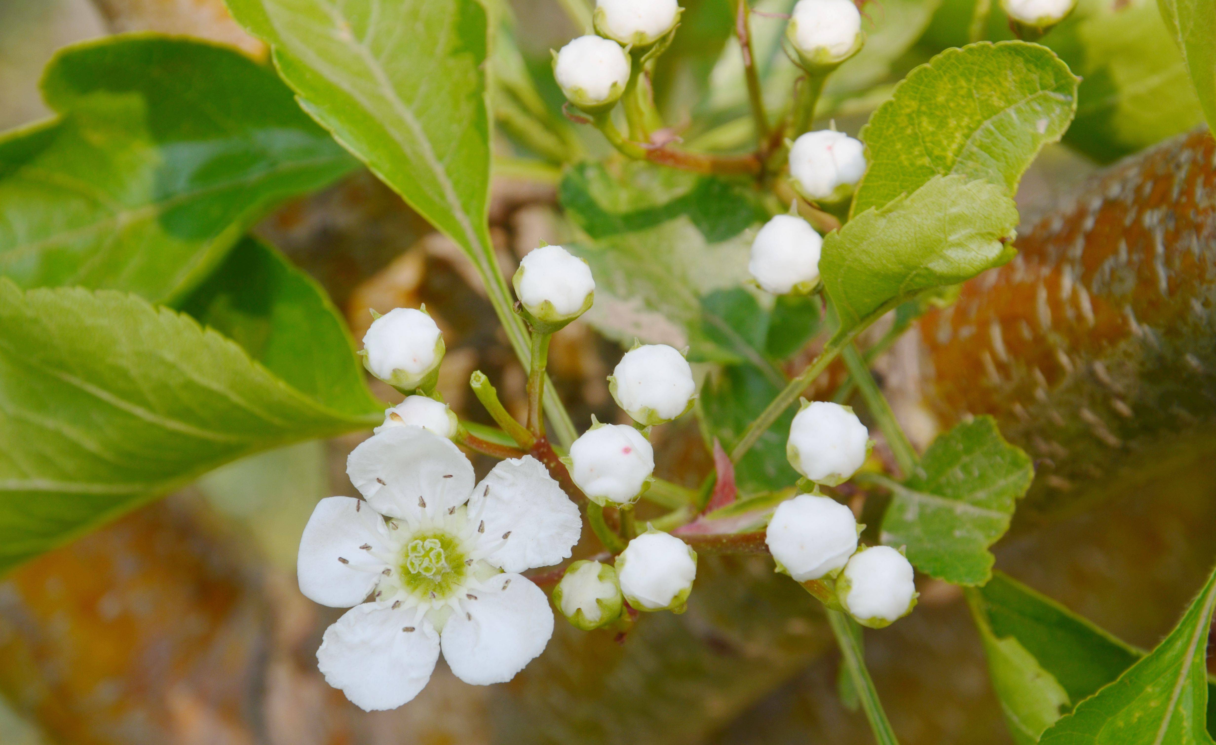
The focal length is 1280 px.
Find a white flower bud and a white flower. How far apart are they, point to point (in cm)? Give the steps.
White flower bud: at (811, 537), depth ≈ 7.2 cm
White flower: at (432, 566), depth ≈ 8.3 cm
Difference across the image ≈ 2.3 cm
Depth difference = 8.3 − 7.2 = 1.1 cm
Distance = √(difference across the image² + depth difference²) = √(2.3² + 1.1²) = 2.5 cm
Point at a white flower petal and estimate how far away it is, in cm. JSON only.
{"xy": [410, 472], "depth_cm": 7.9}
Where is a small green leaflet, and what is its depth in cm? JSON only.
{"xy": [967, 119], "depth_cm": 7.5}
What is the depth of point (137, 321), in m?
0.09
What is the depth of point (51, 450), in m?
0.10
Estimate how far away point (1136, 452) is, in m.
0.09
